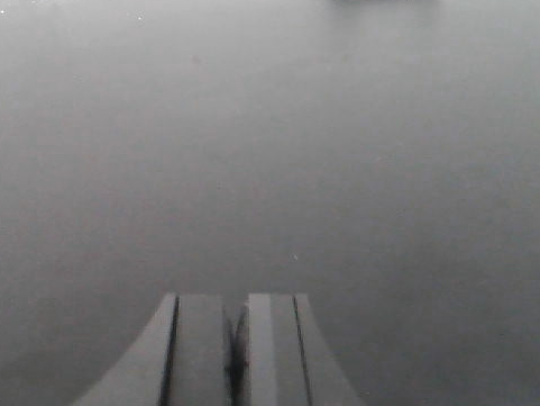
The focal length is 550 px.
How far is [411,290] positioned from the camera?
1.016ft

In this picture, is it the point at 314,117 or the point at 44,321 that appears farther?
the point at 314,117

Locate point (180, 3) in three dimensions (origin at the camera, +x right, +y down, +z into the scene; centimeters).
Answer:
(-12.8, -28.3, 78.2)

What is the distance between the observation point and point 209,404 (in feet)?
0.28

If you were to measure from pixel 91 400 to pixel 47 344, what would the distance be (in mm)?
235

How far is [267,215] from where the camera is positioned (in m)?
0.37

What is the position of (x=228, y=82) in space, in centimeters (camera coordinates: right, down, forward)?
(-4.2, -12.1, 55.2)

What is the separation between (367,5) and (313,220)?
1.503ft

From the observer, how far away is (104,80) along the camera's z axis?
574 mm

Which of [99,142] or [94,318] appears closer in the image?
[94,318]

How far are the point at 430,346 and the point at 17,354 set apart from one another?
0.21 m

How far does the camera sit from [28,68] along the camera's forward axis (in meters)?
0.61

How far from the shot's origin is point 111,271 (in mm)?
331

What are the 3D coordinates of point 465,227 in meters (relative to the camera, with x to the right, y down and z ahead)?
(0.120, 0.015, 0.351)

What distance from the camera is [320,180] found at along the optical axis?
40.2cm

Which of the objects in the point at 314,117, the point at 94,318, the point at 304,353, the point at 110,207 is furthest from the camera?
the point at 314,117

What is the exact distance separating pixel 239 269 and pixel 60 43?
1.592 feet

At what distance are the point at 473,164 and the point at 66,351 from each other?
0.30 m

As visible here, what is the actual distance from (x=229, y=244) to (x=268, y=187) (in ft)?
0.22

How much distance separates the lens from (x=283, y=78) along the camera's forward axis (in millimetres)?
551

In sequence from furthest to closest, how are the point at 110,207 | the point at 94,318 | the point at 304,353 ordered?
the point at 110,207 → the point at 94,318 → the point at 304,353

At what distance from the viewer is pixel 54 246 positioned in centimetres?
35.0

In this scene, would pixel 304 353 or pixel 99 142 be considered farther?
pixel 99 142
